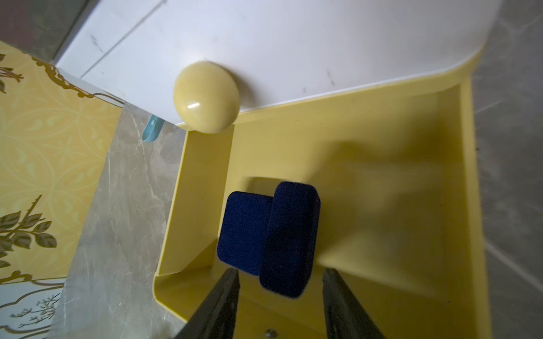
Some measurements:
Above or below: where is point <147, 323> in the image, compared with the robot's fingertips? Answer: below
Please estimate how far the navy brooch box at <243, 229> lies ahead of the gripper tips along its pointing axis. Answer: about 2.3 in
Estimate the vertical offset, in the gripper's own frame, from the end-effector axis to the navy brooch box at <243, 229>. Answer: down: 0.9 in
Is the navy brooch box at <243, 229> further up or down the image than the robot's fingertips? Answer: up
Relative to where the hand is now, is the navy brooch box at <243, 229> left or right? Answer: left
